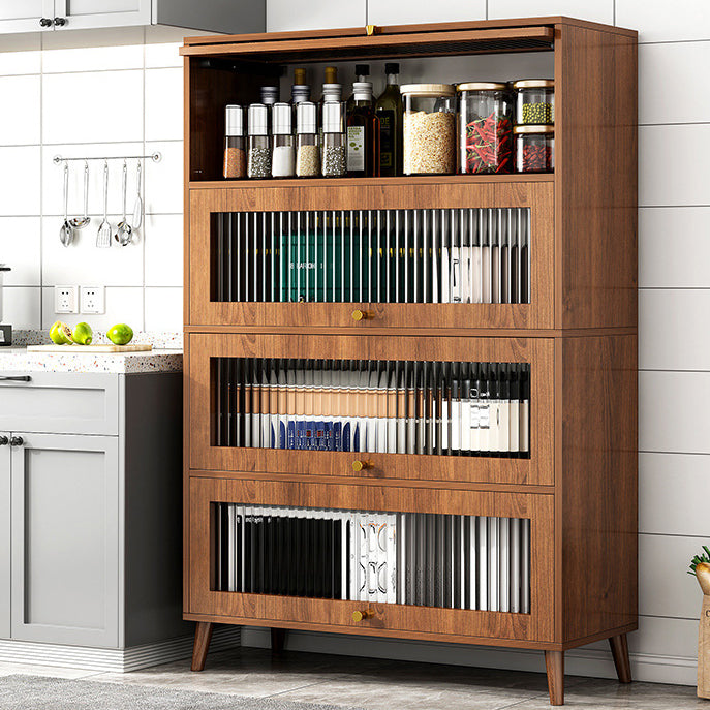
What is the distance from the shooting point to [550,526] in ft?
19.1

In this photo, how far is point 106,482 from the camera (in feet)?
20.9

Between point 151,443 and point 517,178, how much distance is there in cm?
134

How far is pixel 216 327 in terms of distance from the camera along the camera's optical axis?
641 cm

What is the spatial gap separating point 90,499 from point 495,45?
1.63 m

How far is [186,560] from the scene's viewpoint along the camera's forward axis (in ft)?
21.2

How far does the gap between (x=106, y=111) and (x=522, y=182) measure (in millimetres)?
2051

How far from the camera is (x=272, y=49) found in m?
6.29

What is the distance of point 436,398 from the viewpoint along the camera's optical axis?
6087 mm

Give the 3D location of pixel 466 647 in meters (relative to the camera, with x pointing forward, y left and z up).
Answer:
(6.73, -0.32, -0.83)

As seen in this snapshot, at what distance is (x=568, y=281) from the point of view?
5820 millimetres

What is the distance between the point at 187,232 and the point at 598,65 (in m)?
1.23

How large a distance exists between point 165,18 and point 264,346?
1.00m

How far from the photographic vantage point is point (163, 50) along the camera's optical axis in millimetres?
7340

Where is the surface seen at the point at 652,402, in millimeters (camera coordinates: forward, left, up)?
(6374, -800, -128)

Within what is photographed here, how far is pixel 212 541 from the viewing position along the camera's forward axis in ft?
21.1

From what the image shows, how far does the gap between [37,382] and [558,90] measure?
5.58ft

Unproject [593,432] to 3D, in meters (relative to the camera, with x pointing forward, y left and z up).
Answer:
(6.03, -0.61, -0.20)
